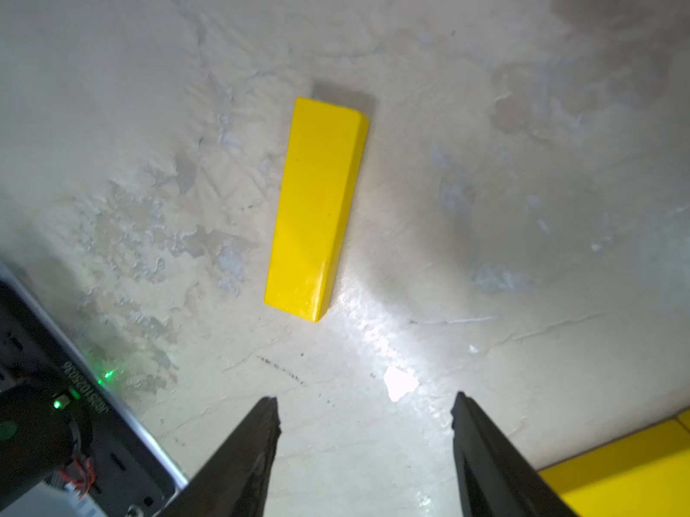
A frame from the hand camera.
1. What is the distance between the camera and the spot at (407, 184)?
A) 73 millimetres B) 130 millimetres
B)
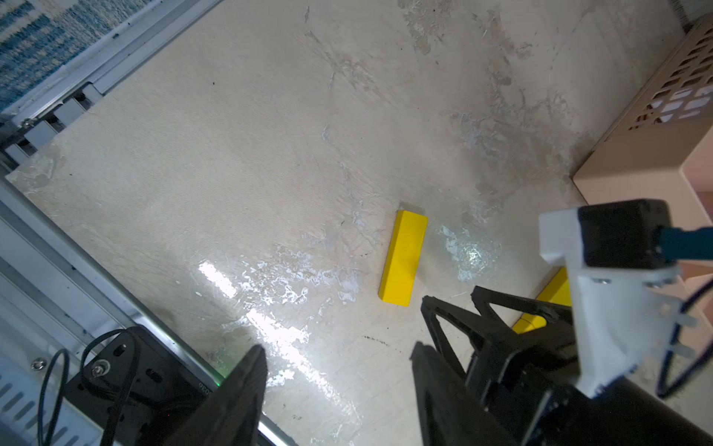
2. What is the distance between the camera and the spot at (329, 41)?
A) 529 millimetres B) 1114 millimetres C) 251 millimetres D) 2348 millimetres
C)
